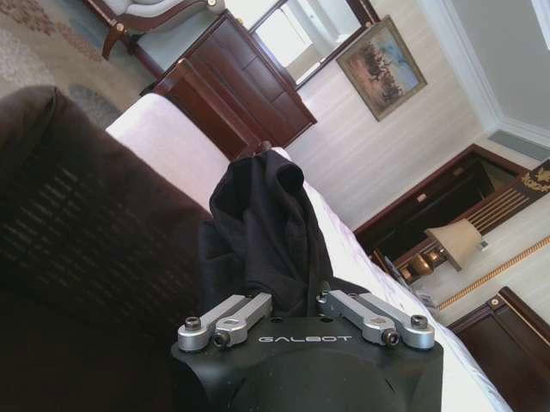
Is the surface at x=349, y=48 nearer to the camera than the surface at x=395, y=207, or the other way round?
1. the surface at x=349, y=48
2. the surface at x=395, y=207
1.
Would you say the surface at x=389, y=160 sits under 2 metres away from the camera?
1. Yes
2. No
2.
Out of the surface at x=513, y=118 and the surface at x=125, y=104, which is closer in?
1. the surface at x=513, y=118
2. the surface at x=125, y=104
2.
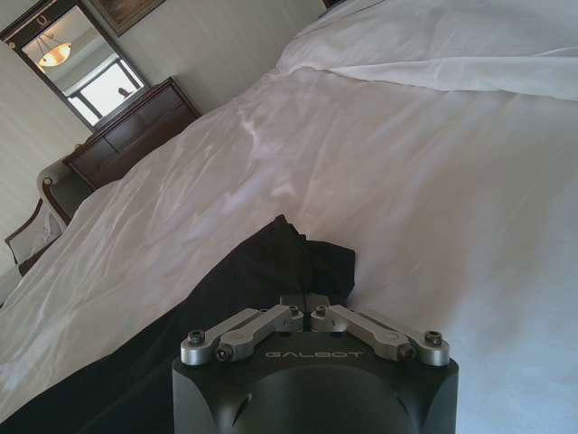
Is the surface at x=407, y=227 nearer to the camera than the surface at x=256, y=23, or the other way round?
1. the surface at x=407, y=227
2. the surface at x=256, y=23
1.
Would you say the surface at x=446, y=45 sits under 0.3 metres away from the camera?
1. No
2. Yes
1.
Out of the surface at x=210, y=75 and the surface at x=564, y=410, which is closer in?
1. the surface at x=564, y=410
2. the surface at x=210, y=75
1.
